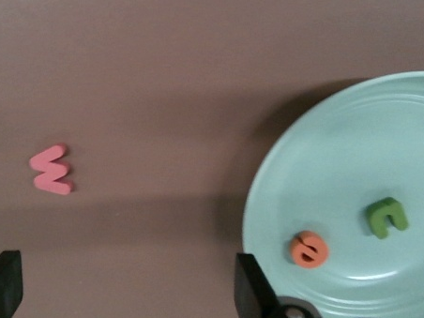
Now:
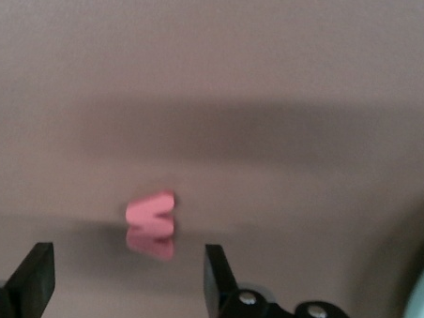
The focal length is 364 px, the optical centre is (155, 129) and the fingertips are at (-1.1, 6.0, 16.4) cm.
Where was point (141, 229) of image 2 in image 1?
[42, 173]
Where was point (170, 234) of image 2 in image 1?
[65, 175]
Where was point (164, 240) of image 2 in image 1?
[61, 180]
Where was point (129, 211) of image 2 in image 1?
[32, 159]
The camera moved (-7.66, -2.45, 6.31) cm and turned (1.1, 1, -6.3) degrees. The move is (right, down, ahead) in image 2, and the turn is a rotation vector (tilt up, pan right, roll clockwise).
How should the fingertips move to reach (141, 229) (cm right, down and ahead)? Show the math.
In image 1: (42, 173)
Lens distortion: small
With the camera's turn undone = (42, 173) rotated by (-1.1, -1, 6.3) degrees = (30, 167)
Parallax in x = 30 - 141 = -111 px
Pixels from centre = 30 - 155 = -125 px
Depth = (focal length × move right - pixels from centre × move ahead) / parallax = (364 × (-7.66) - (-125) × 6.31) / (-111) = (-2788.24 - (-788.75)) / (-111) = -1999.49 / (-111) = 18.0 cm
Right of the camera = (x - centre x) × depth / focal length = (141 - 155) × 18.0 / 364 = -0.7 cm
Down from the camera = (y - centre y) × depth / focal length = (229 - 129) × 18.0 / 364 = 4.9 cm
From the fingertips = (right, down, depth) - fingertips = (-0.7, 4.9, 18.0) - (-1.1, 6.0, 16.4) = (0.4, -1.1, 1.6) cm
Would the fingertips close on that exact spot? no
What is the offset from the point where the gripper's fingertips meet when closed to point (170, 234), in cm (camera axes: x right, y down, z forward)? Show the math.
In image 1: (65, 175)
Lens distortion: small
With the camera's turn undone = (65, 175) rotated by (-1.1, -1, 6.3) degrees = (53, 172)
Parallax in x = 53 - 170 = -117 px
Pixels from centre = 53 - 155 = -102 px
Depth = (focal length × move right - pixels from centre × move ahead) / parallax = (364 × (-7.66) - (-102) × 6.31) / (-117) = (-2788.24 - (-643.62)) / (-117) = -2144.62 / (-117) = 18.3 cm
Right of the camera = (x - centre x) × depth / focal length = (170 - 155) × 18.3 / 364 = 0.8 cm
Down from the camera = (y - centre y) × depth / focal length = (234 - 129) × 18.3 / 364 = 5.3 cm
From the fingertips = (right, down, depth) - fingertips = (0.8, 5.3, 18.3) - (-1.1, 6.0, 16.4) = (1.9, -0.7, 1.9) cm
Would the fingertips close on that exact spot? no
